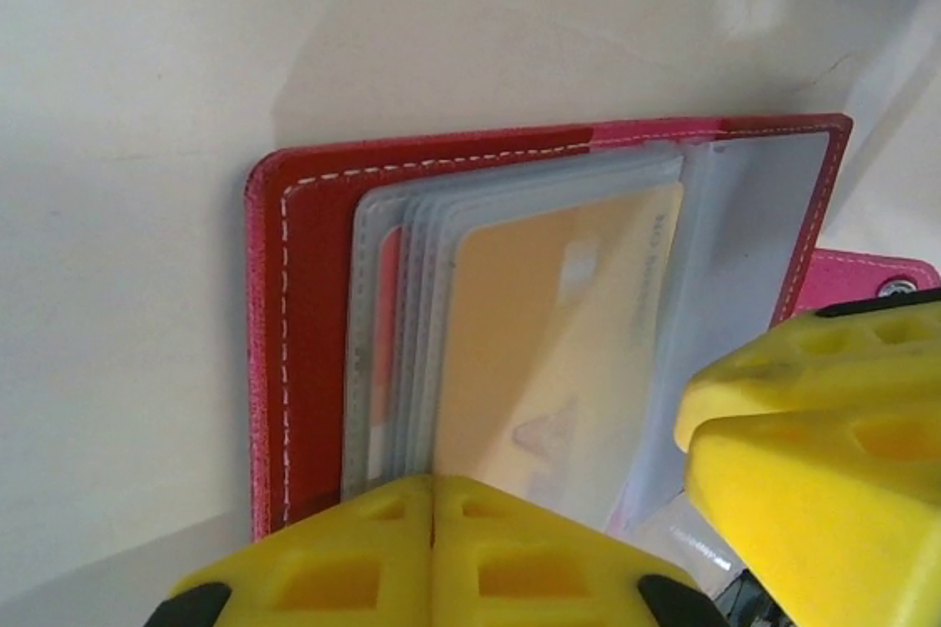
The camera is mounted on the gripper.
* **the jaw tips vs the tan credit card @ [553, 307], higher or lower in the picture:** Lower.
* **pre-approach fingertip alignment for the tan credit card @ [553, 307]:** 1.9 centimetres right, 2.2 centimetres up.
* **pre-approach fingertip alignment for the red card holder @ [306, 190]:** 1.4 centimetres left, 4.9 centimetres up.
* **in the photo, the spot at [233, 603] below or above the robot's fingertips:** Below.
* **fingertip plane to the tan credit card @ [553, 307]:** 2.0 centimetres.
